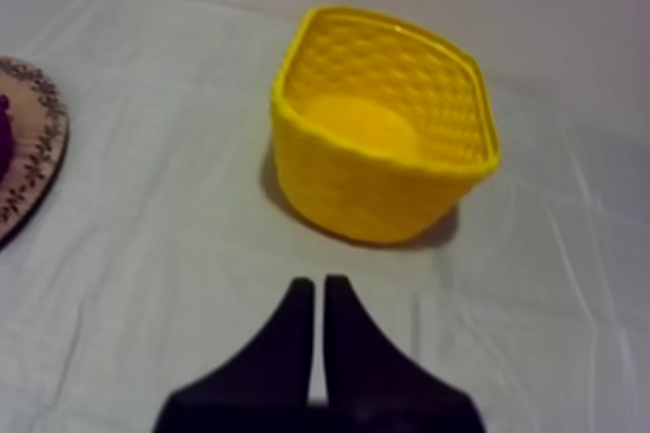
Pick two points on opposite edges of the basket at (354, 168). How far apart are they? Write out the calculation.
Actual size ~ 16.4 cm
Edges: (274, 87), (486, 176)
Size in the image = sqrt((486 - 274)**2 + (176 - 87)**2) = 230 px
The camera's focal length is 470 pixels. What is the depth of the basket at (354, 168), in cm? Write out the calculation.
Depth = focal length * actual size / size in the image = 470 * 16.4 / 230 = 33.5 cm
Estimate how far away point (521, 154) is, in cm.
54.3
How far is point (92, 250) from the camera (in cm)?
32.0
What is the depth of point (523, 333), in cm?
37.3
